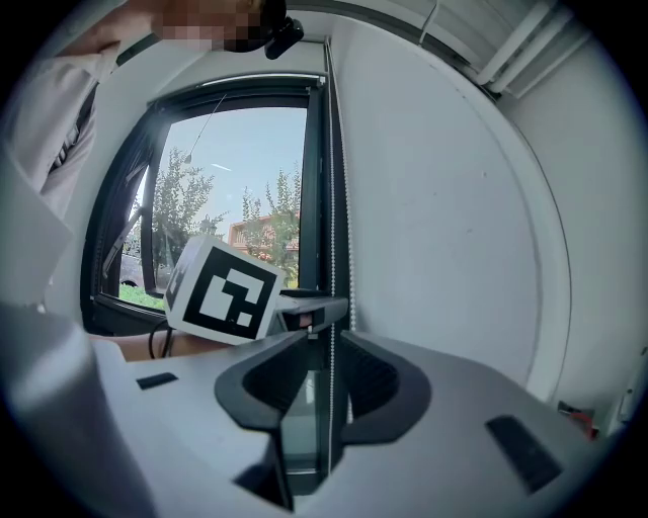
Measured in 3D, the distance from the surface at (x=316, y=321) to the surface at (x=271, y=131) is 63.1 centimeters.
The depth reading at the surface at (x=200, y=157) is 41.2 centimeters.
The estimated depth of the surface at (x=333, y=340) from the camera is 23.0 centimeters.
